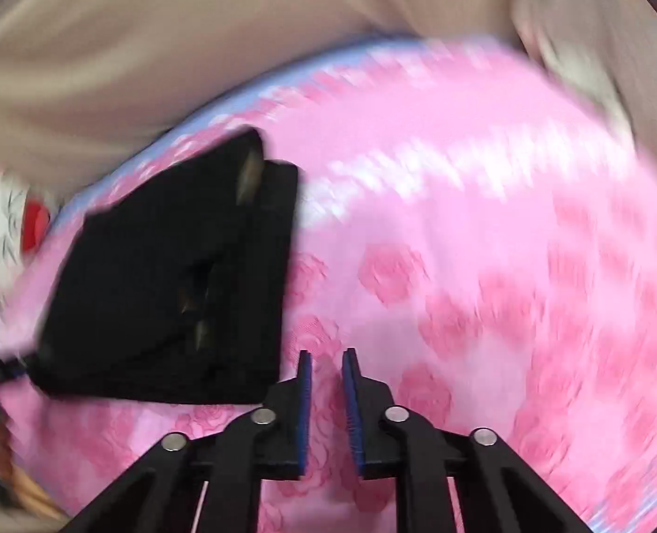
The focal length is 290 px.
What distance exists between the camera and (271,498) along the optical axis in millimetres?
95

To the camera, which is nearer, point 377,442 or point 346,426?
point 377,442

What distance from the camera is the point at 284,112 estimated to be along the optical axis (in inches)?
13.37

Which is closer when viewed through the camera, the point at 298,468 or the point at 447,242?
the point at 298,468

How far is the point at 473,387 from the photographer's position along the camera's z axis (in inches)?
4.09

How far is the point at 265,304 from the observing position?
5.94 inches

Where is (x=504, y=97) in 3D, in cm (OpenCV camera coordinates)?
(19.4, -19.2, 23.4)

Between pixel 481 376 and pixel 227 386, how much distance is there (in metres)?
0.121

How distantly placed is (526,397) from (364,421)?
77 millimetres

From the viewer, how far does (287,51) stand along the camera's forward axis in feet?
1.327

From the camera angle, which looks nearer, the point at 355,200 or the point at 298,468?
the point at 298,468

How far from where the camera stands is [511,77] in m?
0.257

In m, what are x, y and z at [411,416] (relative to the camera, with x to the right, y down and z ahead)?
(0.025, 0.043, 0.074)

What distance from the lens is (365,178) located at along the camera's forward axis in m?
0.212

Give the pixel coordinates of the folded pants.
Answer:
(170, 282)

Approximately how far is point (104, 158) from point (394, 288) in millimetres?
734

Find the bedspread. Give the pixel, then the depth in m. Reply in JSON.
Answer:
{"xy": [484, 277], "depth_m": 0.135}

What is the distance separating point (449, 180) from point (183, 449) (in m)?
0.206

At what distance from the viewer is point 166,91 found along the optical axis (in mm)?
394
